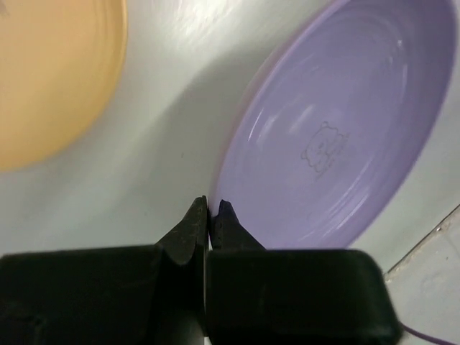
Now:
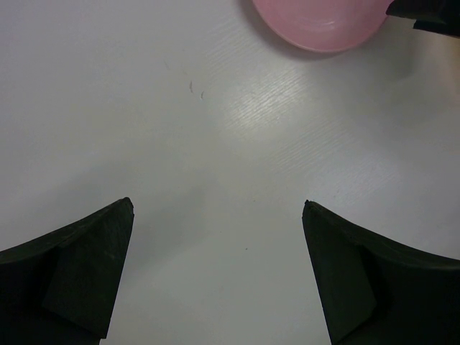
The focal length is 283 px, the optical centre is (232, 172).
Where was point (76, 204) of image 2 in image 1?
out of view
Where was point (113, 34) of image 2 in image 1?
out of view
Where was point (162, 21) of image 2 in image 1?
out of view
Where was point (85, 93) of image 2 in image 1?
out of view
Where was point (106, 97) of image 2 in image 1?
out of view
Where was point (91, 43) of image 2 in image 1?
out of view
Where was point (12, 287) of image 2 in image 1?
on the gripper
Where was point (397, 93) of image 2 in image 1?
out of view
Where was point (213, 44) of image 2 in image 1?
out of view
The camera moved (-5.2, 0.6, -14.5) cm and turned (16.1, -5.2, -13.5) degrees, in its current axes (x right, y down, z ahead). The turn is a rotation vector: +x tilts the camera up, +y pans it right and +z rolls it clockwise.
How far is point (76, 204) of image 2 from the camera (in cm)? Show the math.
Match in image 1: out of view, so can't triangulate
Depth by eye ≈ 35.1 cm
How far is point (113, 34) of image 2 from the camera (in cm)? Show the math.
Match in image 1: out of view, so can't triangulate
Depth by eye ≈ 33.3 cm
